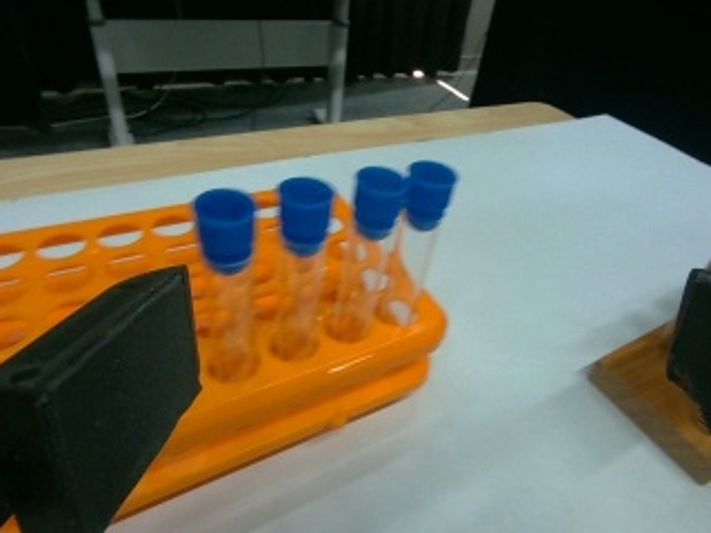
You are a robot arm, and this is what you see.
What's the z-distance of the spot at [623, 189] from the camera (m)? -> The depth is 0.421 m.
What is the depth value of the rack at [341, 378] (m)? -> Roughly 0.181 m.
Quick sanity check: the spot at [627, 329] more than 0.19 m out from the camera? -> Yes
What is the depth value of the spot at [614, 134] (m)? -> Somewhere near 0.526 m.
The spot at [452, 467] is how far from the camera (m)? -> Maybe 0.200 m.
distance from the rack at [341, 378] to the spot at [627, 329] (m)? -> 0.194 m
Estimate, in the real 3D scene, the distance from the spot at [305, 105] to the spot at [452, 467]. I need it in m. -> Roughly 2.046 m.
Please tell me the depth of the spot at [252, 487] as seen from the camera. I need it in m. -> 0.187 m, roughly.
